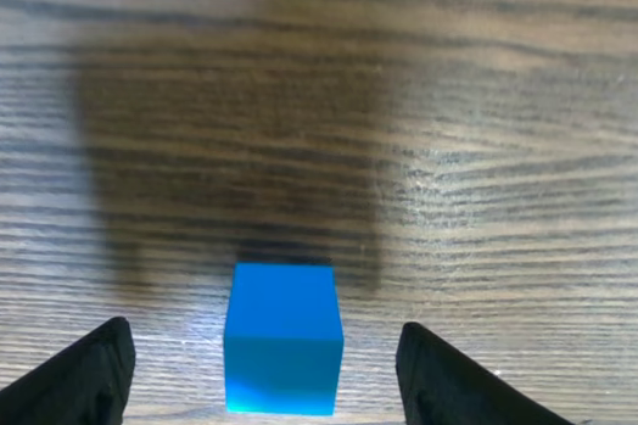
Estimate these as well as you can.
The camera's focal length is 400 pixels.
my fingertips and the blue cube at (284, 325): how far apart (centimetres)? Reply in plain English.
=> From the end effector fingertips to the blue cube at (284, 325) it is 1.6 cm.
